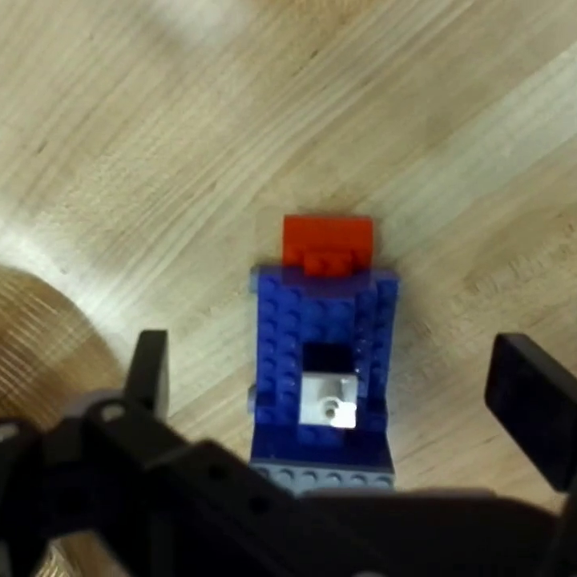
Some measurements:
the red nose vs the little white knob nearer camera: The little white knob
distance from camera to the grey roof: 0.193 m
the red nose real width: 0.032 m
Euclidean distance the red nose @ [328, 240] to the little white knob @ [328, 403]: 0.064 m
